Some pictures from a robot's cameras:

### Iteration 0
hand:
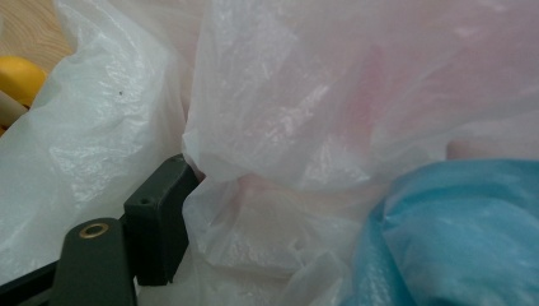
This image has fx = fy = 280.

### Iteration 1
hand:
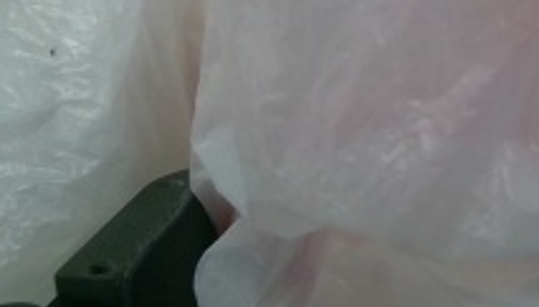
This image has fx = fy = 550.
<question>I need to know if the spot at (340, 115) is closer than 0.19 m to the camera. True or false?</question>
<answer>True</answer>
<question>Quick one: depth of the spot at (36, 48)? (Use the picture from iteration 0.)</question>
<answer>0.205 m</answer>
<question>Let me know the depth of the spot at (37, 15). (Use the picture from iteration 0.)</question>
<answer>0.225 m</answer>
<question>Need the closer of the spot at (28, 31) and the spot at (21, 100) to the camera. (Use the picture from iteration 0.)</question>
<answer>The spot at (21, 100)</answer>
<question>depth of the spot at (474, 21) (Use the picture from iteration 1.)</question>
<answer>0.086 m</answer>
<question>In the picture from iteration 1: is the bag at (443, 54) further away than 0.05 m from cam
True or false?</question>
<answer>True</answer>
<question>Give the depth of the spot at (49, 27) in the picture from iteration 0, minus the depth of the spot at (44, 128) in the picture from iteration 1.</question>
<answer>0.103 m</answer>
